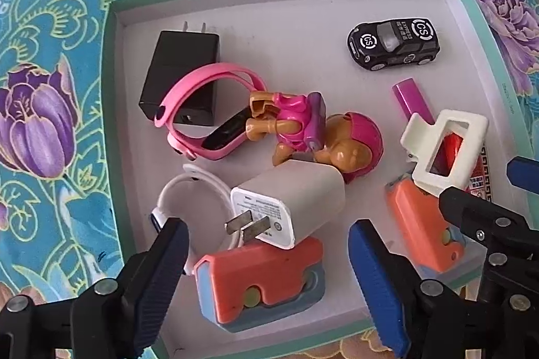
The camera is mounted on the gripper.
For the white plug adapter located at (x=299, y=196), the width is 5 centimeters.
Looking through the camera, the black charger located at (x=182, y=52) is about 18 centimeters away.
Of the two, the shallow white tray located at (x=287, y=33) and the white plug adapter located at (x=299, y=196), the farther is the shallow white tray.
